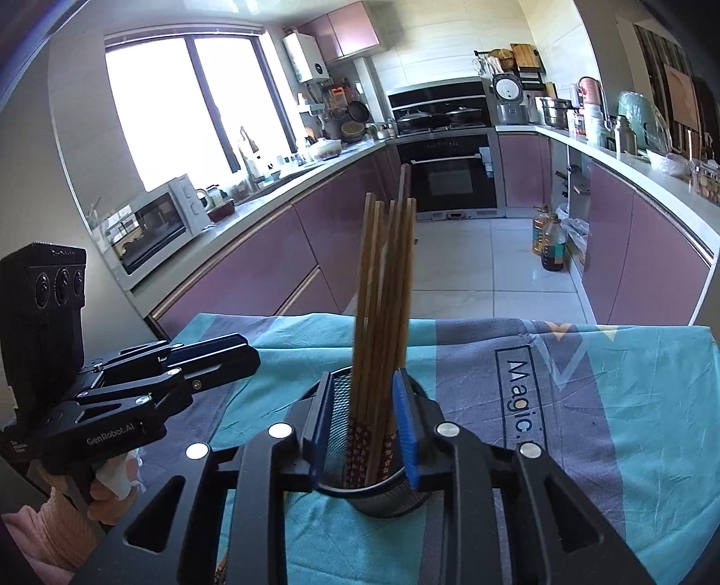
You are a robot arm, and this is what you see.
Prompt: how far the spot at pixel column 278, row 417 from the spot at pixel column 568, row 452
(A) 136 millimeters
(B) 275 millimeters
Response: B

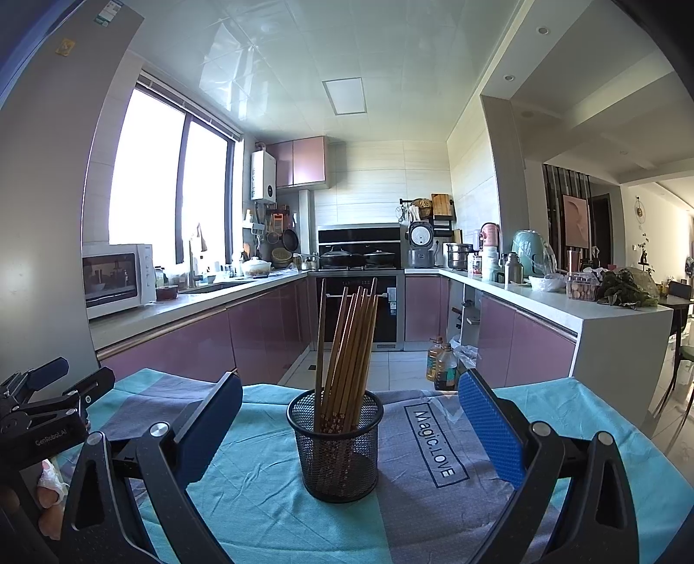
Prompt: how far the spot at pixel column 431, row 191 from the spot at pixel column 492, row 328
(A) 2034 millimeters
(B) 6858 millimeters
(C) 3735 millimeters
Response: A

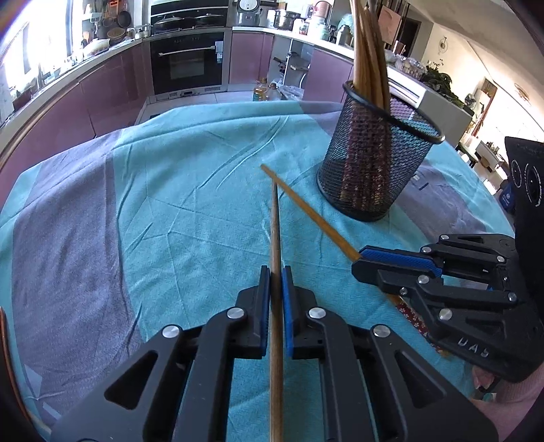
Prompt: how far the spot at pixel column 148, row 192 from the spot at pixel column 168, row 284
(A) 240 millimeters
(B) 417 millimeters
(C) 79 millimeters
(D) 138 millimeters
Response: C

